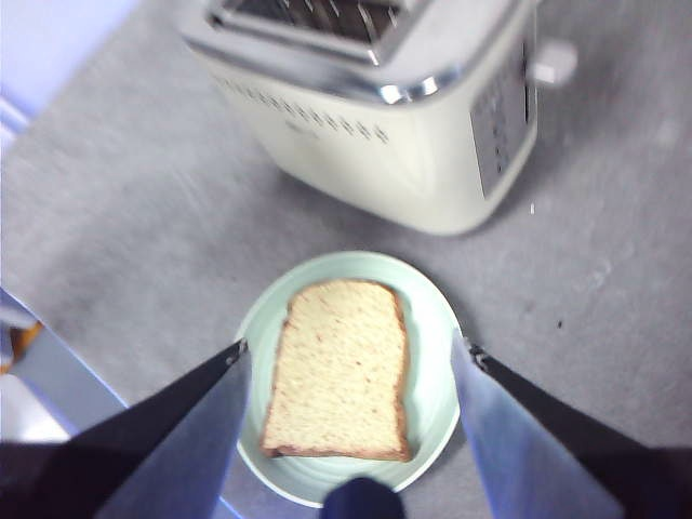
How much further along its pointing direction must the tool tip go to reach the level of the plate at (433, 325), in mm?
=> Roughly 227 mm ahead of the tips.
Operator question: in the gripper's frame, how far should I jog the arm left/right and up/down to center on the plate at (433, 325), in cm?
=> It's 6.3 cm right and 11.9 cm down.
